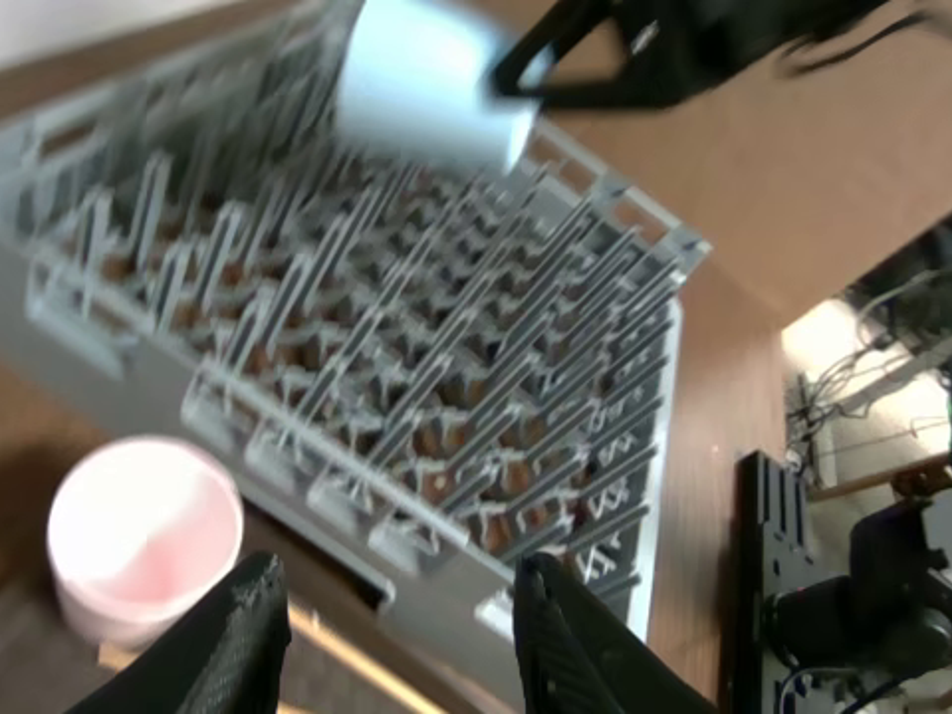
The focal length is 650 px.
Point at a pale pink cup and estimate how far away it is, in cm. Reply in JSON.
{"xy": [147, 504], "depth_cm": 31.0}
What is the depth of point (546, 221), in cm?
69.3
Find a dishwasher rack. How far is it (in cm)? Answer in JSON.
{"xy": [292, 298], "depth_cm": 45.8}
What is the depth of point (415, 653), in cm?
36.8
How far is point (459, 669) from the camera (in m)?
0.377
